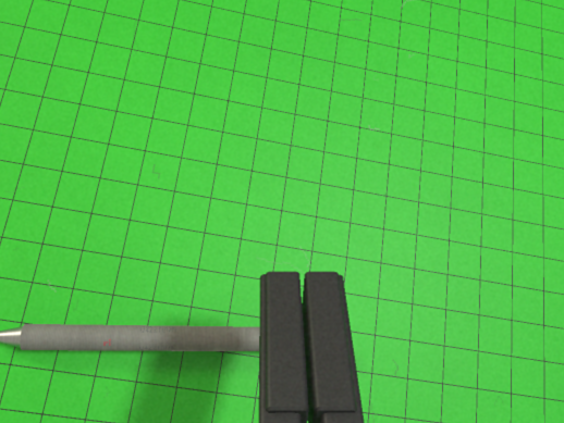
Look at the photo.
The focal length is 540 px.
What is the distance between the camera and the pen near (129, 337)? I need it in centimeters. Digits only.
17.1
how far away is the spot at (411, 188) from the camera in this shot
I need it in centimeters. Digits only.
21.1
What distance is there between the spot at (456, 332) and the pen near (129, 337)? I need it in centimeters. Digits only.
11.7
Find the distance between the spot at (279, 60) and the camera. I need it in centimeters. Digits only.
21.5
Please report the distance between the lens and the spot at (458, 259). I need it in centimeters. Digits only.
20.7
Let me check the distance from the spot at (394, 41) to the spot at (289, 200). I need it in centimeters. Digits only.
8.6
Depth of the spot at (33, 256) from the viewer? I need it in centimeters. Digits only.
17.9
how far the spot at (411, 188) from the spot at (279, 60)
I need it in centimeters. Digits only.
7.3
